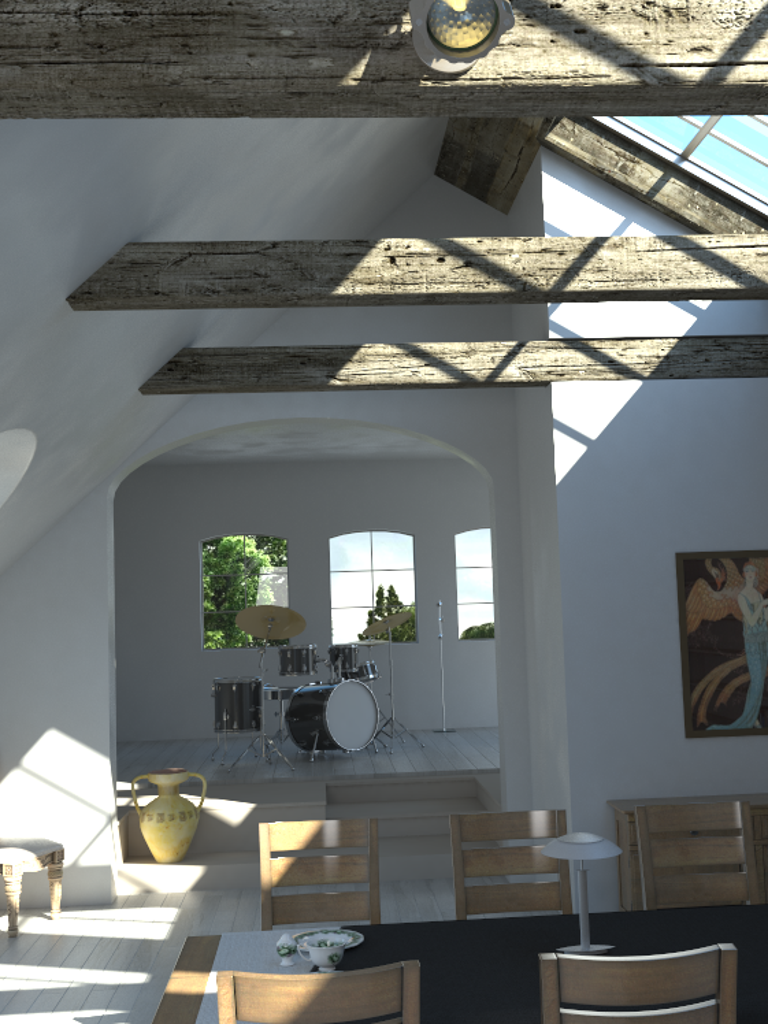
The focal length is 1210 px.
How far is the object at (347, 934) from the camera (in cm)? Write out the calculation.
Edges: (293, 939), (364, 937)
True size ≈ 22.8 cm
Apparent size = √((364 − 293)² + (939 − 937)²) = 71 px
Depth = focal length × true size / apparent size = 1210 × 22.8 / 71 = 388.6 cm
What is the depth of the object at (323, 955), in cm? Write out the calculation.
Edges: (300, 944), (345, 944)
True size ≈ 13.6 cm
Apparent size = 345 − 300 = 45 px
Depth = focal length × true size / apparent size = 1210 × 13.6 / 45 = 365.7 cm
